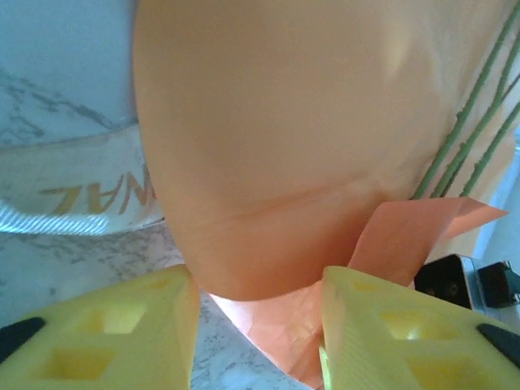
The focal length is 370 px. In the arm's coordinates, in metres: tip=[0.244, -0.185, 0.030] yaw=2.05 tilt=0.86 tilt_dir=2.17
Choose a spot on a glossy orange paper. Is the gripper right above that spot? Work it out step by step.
Glossy orange paper: pixel (287, 116)
Going straight down, the gripper lands at: (210, 253)
Error right in the image ≈ 0.036 m
Error up in the image ≈ 0.033 m
Image right, in the arm's axes = (cos(yaw), sin(yaw)) = (cos(2.05), sin(2.05)) = (-0.461, 0.887)
Image up, in the arm's axes = (-sin(yaw), cos(yaw)) = (-0.887, -0.461)
Move = error right × image right + error up × image up = 0.036 × (-0.461, 0.887) + 0.033 × (-0.887, -0.461) = (-0.046, 0.017) m
Goal = tip + move = (0.244, -0.185) + (-0.046, 0.017) = (0.198, -0.168) m
Length of the move = √((-0.046)² + 0.017²) = 0.049 m
Lined up (within 0.02 m)? 0.049 ≥ 0.02, so no
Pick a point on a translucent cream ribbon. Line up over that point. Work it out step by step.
Translucent cream ribbon: pixel (53, 195)
Going straight down, the gripper lands at: (210, 253)
Error right in the image ≈ -0.035 m
Error up in the image ≈ 0.032 m
Image right, in the arm's axes = (cos(yaw), sin(yaw)) = (cos(2.05), sin(2.05)) = (-0.461, 0.887)
Image up, in the arm's axes = (-sin(yaw), cos(yaw)) = (-0.887, -0.461)
Move = error right × image right + error up × image up = -0.035 × (-0.461, 0.887) + 0.032 × (-0.887, -0.461) = (-0.012, -0.046) m
Goal = tip + move = (0.244, -0.185) + (-0.012, -0.046) = (0.232, -0.231) m
Length of the move = √((-0.012)² + (-0.046)²) = 0.048 m
Already lined up (within 0.02 m)? 0.048 ≥ 0.02, so no
